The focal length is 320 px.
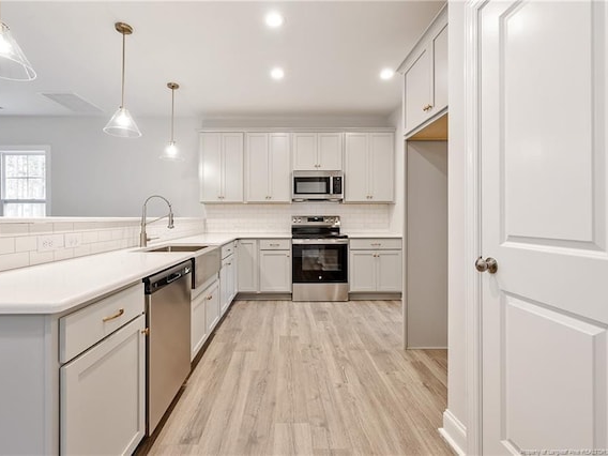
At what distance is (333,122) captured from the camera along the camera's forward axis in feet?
16.3

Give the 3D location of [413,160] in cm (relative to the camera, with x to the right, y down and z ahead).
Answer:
(92, -57, 272)

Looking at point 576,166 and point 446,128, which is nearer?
point 576,166

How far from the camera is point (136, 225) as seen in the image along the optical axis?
2.70m

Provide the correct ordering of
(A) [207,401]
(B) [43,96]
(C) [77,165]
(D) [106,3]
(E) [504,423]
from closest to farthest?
(E) [504,423] → (A) [207,401] → (D) [106,3] → (B) [43,96] → (C) [77,165]

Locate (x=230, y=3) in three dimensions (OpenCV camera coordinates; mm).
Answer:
(-551, -1674, 2354)

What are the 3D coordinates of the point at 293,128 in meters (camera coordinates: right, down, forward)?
(-0.16, -1.44, 4.63)

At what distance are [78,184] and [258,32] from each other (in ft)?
13.3

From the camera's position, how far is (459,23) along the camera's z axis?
1.62m

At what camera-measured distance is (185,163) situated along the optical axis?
5040mm

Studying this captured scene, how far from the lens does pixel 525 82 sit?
3.75 ft

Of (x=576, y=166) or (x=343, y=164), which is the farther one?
(x=343, y=164)

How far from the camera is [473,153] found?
1.42 metres

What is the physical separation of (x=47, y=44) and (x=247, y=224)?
3.07m

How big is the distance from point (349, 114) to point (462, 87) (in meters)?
3.42

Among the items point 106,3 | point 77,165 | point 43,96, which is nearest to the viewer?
point 106,3

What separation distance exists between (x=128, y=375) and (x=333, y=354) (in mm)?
1690

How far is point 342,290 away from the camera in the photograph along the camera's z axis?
14.1 feet

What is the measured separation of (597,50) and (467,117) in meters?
0.57

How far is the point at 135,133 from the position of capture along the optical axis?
2.72 meters

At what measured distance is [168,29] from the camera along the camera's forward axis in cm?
263

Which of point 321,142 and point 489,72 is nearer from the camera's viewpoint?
point 489,72

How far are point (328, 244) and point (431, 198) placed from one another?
1820mm
